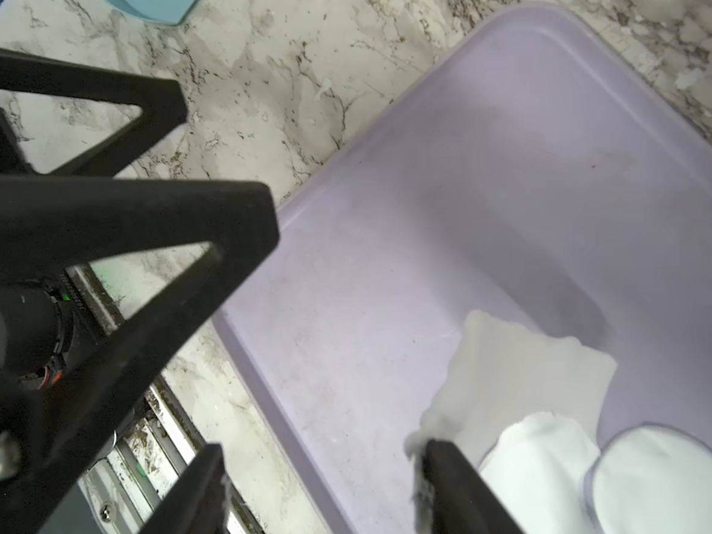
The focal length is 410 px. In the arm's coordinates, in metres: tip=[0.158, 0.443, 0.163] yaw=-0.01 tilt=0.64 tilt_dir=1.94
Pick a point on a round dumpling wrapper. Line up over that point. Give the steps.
Round dumpling wrapper: at (665, 501)
Going straight down, the gripper lands at: (385, 364)
Gap right in the picture: about 0.135 m
Gap up in the picture: about -0.055 m
Picture right, in the arm's axes = (cos(yaw), sin(yaw)) = (cos(-0.01), sin(-0.01)) = (1.000, -0.010)
Picture up, in the arm's axes = (-sin(yaw), cos(yaw)) = (0.010, 1.000)
Move = gap right * picture right + gap up * picture up = 0.135 * (1.000, -0.010) + (-0.055) * (0.010, 1.000) = (0.134, -0.056) m
Goal = tip + move = (0.158, 0.443) + (0.134, -0.056) = (0.292, 0.387) m
Distance to move = sqrt(0.134^2 + (-0.056)^2) = 0.145 m
Lined up before the move (within 0.02 m)? 0.145 >= 0.02, so no
